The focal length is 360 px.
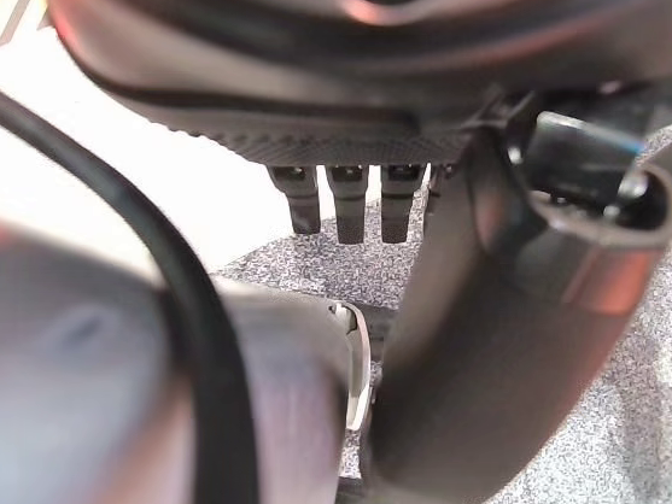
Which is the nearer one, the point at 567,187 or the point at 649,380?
the point at 567,187

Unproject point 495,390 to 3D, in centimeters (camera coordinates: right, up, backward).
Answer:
(3.0, -2.6, -6.5)

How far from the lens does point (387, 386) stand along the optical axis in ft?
0.274

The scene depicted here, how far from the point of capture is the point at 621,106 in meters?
0.052

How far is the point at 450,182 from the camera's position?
2.74 inches

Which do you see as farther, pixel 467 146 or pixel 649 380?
pixel 649 380

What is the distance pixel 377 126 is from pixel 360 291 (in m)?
0.427

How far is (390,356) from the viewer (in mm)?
83

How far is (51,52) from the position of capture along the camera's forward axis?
54.9cm

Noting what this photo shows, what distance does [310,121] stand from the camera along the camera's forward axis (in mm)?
66

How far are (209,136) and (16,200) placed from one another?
0.107 feet

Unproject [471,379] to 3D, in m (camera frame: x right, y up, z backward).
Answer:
(0.025, -0.024, -0.066)

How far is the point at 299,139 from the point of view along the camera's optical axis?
0.076 metres

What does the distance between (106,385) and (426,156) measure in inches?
2.61

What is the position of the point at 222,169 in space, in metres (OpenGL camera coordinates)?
(-0.151, 0.111, -0.510)

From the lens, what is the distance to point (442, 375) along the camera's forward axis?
0.227ft

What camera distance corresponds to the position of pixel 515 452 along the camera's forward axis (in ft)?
0.236

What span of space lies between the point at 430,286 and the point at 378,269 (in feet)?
1.374

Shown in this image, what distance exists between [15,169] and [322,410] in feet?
0.244

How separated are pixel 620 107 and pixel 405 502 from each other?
0.311ft

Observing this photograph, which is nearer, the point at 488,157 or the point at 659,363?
the point at 488,157
